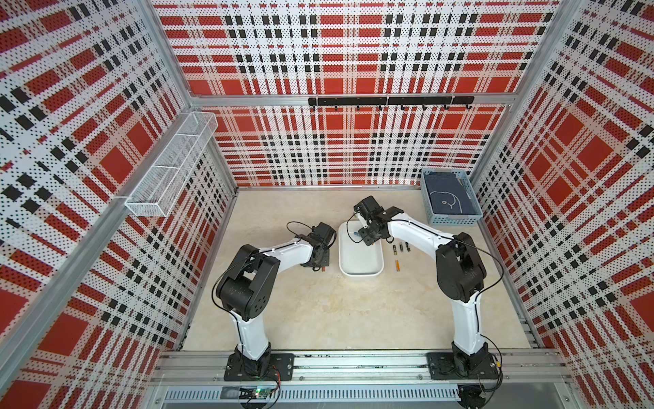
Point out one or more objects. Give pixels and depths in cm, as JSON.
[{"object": "green circuit board", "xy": [247, 392], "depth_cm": 72.8}, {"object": "aluminium base rail", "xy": [318, 378], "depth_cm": 74.2}, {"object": "white wire mesh shelf", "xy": [155, 196], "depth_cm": 69.4}, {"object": "black hook rail", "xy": [468, 100], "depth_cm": 90.3}, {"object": "dark blue cloth in basket", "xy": [447, 195], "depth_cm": 108.5}]
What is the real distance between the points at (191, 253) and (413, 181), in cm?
104.1
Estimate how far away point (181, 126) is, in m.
0.83
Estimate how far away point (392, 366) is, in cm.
76.2
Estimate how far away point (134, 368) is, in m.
0.68
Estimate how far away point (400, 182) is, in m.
1.28
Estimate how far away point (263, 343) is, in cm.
63.9
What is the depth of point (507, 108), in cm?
95.3
